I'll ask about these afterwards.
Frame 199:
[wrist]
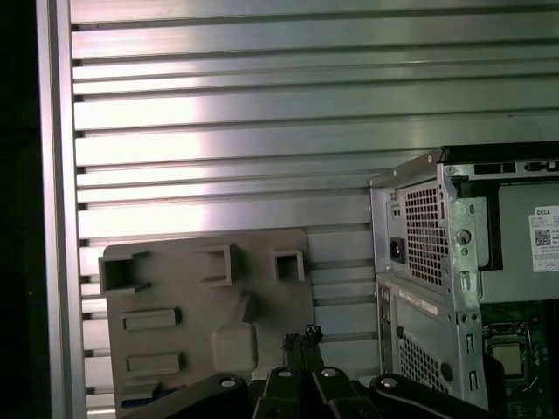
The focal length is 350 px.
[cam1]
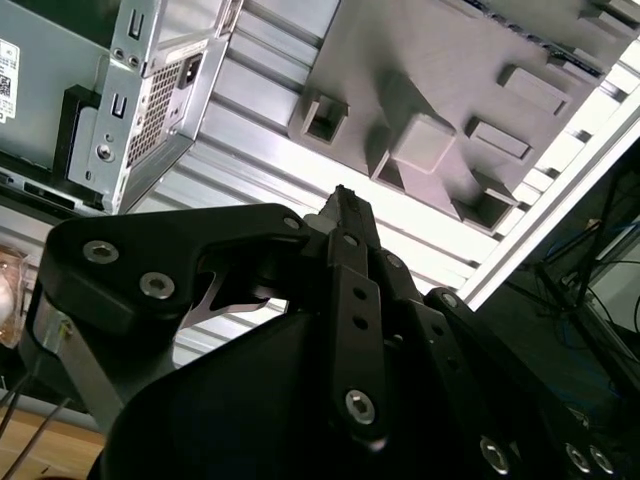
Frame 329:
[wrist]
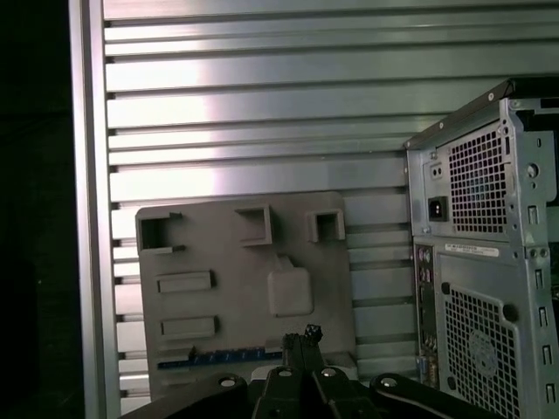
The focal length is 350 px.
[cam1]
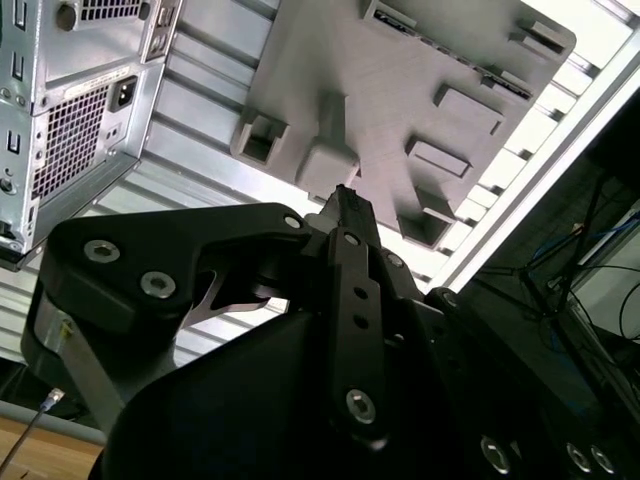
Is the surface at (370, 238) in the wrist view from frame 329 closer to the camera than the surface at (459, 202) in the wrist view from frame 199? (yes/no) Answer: no
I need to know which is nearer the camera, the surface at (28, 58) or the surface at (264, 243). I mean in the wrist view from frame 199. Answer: surface at (264, 243)
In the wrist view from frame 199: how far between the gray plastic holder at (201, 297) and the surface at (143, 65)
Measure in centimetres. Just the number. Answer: 26.1
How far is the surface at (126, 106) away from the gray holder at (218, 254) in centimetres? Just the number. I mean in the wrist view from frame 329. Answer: 18.8
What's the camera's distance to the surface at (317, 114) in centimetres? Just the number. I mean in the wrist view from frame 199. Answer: 38.1
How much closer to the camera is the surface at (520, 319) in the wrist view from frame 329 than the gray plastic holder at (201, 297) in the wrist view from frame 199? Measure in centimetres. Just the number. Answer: 15.8
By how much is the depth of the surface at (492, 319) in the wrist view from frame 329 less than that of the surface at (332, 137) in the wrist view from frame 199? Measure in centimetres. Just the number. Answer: 14.4
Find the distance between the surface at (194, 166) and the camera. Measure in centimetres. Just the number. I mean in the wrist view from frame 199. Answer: 37.7
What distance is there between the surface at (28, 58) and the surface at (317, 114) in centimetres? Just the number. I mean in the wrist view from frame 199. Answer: 126.1
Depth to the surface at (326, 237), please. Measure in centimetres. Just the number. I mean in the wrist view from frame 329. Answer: 35.5
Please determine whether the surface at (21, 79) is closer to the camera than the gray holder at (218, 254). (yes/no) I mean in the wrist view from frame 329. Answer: no
